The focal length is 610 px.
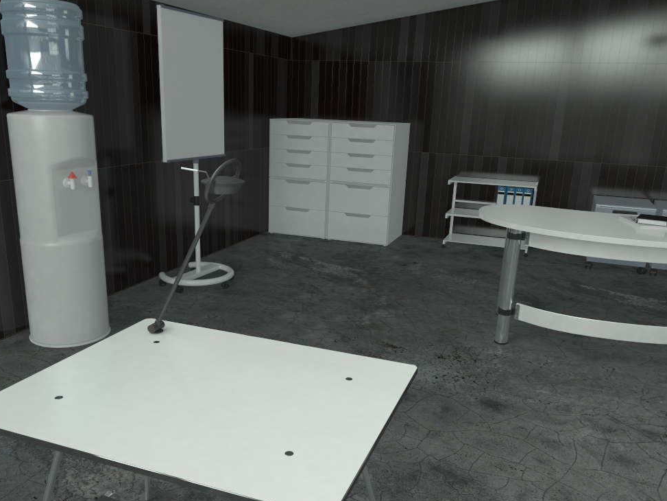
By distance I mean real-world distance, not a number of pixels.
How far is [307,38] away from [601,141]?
3.10 m

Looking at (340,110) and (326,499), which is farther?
(340,110)

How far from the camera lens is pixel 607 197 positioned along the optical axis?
18.4ft

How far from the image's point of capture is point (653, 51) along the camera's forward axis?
5328mm

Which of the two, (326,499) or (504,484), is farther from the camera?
(504,484)

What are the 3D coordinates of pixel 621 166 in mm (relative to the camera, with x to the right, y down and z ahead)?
(2649, -773, 5608)

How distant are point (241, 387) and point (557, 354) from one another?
2480 millimetres

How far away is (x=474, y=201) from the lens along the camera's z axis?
6105mm

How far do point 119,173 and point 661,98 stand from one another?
460 centimetres

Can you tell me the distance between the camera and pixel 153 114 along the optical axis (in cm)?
440

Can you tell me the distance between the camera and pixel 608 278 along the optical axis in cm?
507

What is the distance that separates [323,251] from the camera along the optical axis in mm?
5659

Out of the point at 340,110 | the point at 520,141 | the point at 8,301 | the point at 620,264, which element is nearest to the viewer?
the point at 8,301

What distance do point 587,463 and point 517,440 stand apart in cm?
28

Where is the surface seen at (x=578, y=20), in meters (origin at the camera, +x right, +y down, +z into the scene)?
(2.20, -2.07, 5.48)

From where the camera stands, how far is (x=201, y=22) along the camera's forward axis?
4.14 metres

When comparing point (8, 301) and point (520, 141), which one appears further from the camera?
point (520, 141)

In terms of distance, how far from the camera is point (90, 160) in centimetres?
321

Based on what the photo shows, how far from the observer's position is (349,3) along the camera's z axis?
5090 millimetres

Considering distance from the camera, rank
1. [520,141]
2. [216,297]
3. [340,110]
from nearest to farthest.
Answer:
[216,297], [520,141], [340,110]

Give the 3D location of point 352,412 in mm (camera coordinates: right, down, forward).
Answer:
(43, 380, 1426)

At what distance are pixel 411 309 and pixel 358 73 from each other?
10.1 feet

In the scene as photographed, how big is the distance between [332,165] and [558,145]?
2151 mm
